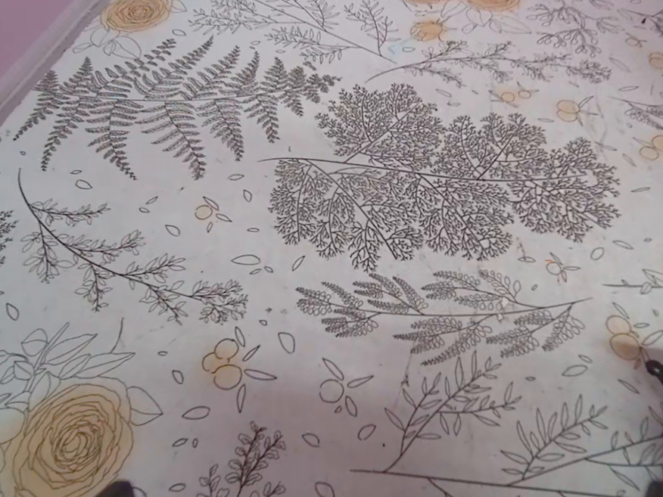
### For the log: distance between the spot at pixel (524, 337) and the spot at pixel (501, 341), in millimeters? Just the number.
9

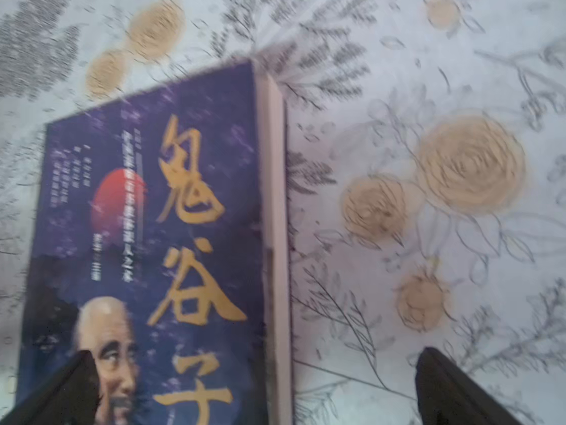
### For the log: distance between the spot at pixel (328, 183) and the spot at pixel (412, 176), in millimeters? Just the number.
36

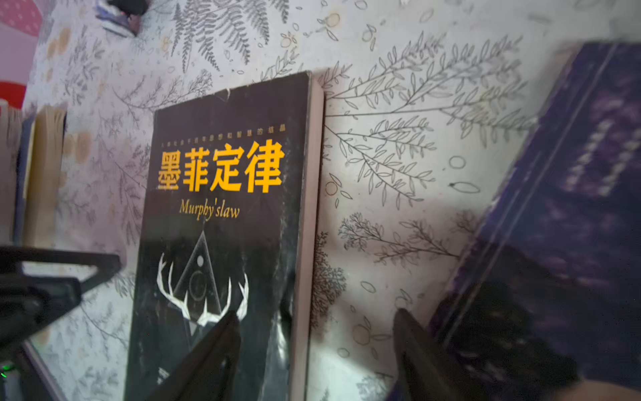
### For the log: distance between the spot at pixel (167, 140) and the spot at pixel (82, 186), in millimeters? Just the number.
176

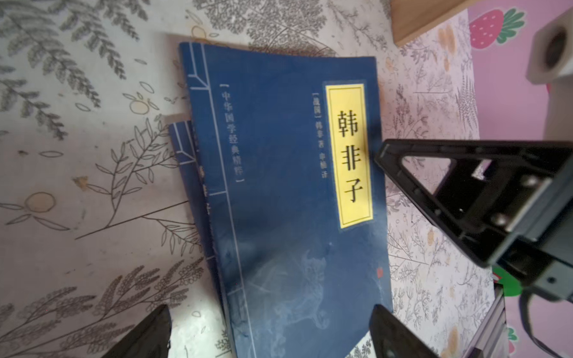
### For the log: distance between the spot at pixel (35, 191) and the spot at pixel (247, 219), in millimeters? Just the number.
89

